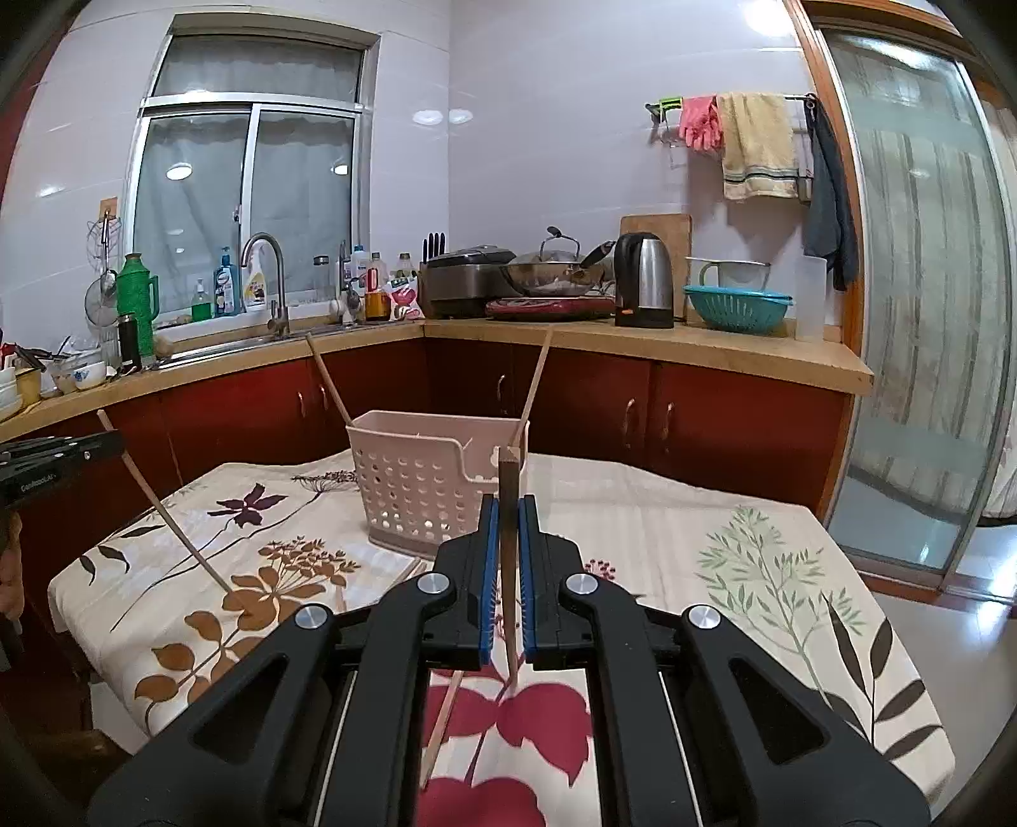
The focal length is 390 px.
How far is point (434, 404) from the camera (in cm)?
122.1
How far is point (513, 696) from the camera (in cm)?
23.6
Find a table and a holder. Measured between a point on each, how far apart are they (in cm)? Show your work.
Table: pixel (731, 509), depth ~ 46.0 cm
Holder: pixel (426, 478), depth ~ 37.1 cm
Difference across the image ~ 38.9 cm
Depth difference = 46.0 - 37.1 = 8.9 cm
Total distance = sqrt(difference across the image**2 + depth difference**2) = sqrt(38.9**2 + 8.9**2) = 39.9 cm
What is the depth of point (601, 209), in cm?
125.8
